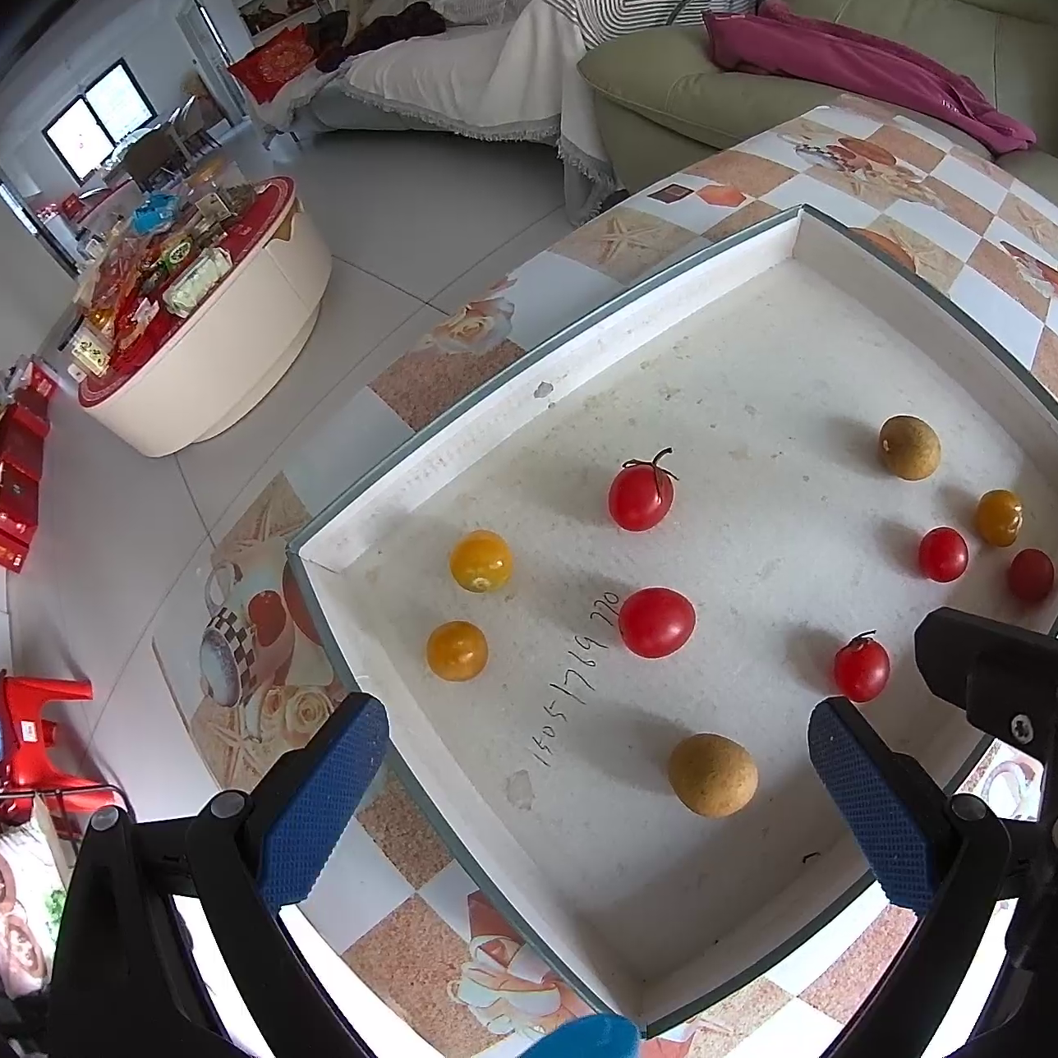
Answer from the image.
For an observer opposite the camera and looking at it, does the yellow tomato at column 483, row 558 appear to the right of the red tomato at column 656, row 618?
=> yes
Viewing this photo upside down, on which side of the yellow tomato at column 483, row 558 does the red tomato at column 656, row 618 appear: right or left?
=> left
